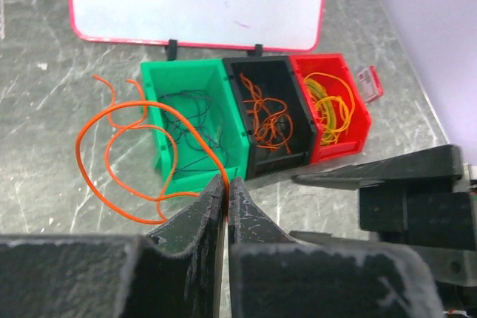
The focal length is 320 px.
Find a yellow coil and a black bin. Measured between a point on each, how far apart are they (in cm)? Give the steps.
Yellow coil: at (333, 129), depth: about 58.6 cm
Black bin: at (268, 70), depth: about 52.8 cm
Offset across the image: about 15.7 cm
Depth offset = 58.6 - 52.8 = 5.8 cm
Distance = sqrt(offset across the image^2 + depth offset^2) = sqrt(15.7^2 + 5.8^2) = 16.7 cm
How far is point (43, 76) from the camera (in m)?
0.450
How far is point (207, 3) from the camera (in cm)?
51.6
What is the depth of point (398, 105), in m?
0.710
